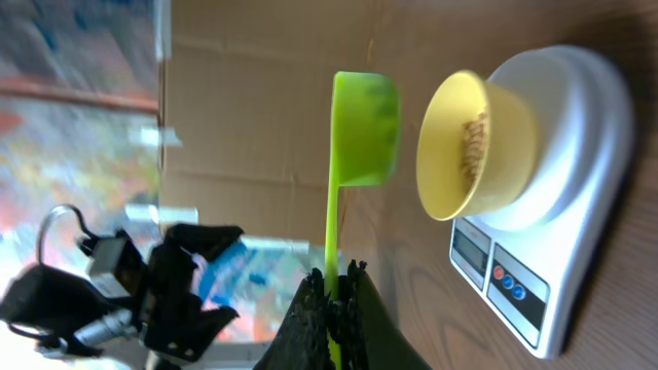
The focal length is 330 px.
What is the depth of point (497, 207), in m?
0.249
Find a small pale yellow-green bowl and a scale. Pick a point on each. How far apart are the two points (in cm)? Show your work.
Small pale yellow-green bowl: pixel (467, 97), depth ≈ 29.2 cm
Scale: pixel (521, 247), depth ≈ 25.7 cm
Offset across the image ≈ 12.8 cm
Depth offset = 29.2 − 25.7 = 3.5 cm
Total distance = √(offset across the image² + depth offset²) = √(12.8² + 3.5²) = 13.3 cm
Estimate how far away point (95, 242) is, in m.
0.334
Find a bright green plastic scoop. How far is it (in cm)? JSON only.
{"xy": [364, 104], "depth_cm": 11.8}
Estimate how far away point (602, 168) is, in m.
0.199
